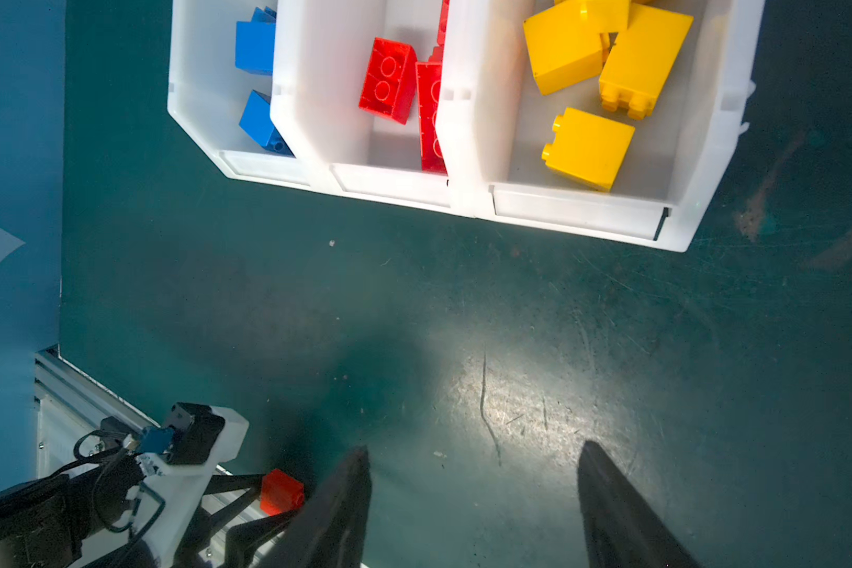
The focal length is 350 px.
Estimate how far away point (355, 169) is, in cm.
24.4
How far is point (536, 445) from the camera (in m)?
0.250
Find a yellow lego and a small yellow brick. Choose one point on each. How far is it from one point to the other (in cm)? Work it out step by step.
Yellow lego: at (587, 151), depth ≈ 19.5 cm
Small yellow brick: at (566, 48), depth ≈ 19.6 cm
Gap across the image ≈ 5.5 cm
Depth gap = 19.6 − 19.5 = 0.1 cm
Total distance = √(gap across the image² + depth gap²) = √(5.5² + 0.1²) = 5.5 cm
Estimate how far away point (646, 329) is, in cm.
21.9
